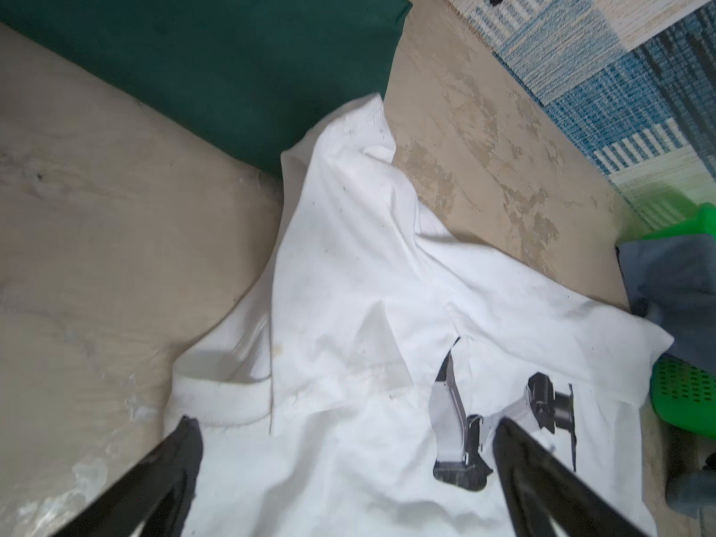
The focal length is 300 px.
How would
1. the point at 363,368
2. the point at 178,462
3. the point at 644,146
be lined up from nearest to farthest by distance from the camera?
1. the point at 178,462
2. the point at 363,368
3. the point at 644,146

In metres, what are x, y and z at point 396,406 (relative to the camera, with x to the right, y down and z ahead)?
(0.033, 0.112, 0.266)

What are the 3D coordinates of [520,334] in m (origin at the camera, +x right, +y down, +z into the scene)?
(0.189, 0.072, 0.360)

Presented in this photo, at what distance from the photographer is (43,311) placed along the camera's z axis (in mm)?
159

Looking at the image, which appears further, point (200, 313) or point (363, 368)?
point (363, 368)

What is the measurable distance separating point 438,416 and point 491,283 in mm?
143

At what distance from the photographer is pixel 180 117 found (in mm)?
191

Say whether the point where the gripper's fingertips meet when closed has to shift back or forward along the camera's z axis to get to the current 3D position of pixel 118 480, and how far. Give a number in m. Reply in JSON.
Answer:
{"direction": "back", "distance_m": 0.027}

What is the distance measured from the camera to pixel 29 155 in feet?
0.538

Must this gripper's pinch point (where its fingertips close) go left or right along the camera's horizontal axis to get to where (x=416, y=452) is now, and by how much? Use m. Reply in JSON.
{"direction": "right", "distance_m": 0.055}

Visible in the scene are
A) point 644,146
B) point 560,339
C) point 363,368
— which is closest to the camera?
point 363,368

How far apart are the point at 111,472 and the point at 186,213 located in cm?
14.7

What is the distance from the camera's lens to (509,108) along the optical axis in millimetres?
437

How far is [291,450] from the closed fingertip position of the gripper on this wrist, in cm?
14.2

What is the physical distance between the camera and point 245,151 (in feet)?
0.689

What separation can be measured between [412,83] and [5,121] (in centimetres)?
33.8

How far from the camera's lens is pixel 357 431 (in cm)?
24.2

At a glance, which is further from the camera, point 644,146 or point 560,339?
point 644,146

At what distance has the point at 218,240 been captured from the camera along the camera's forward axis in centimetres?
21.1

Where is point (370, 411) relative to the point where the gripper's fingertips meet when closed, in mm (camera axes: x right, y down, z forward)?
(13, 62, 156)

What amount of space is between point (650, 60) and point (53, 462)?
727mm

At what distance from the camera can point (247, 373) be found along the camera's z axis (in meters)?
0.191

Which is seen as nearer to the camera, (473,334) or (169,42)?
(169,42)

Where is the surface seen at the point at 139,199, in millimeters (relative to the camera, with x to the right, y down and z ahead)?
(-142, -42, 189)

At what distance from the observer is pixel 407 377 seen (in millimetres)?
273

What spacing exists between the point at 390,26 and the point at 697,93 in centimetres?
48.4

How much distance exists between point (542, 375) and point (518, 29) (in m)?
0.446
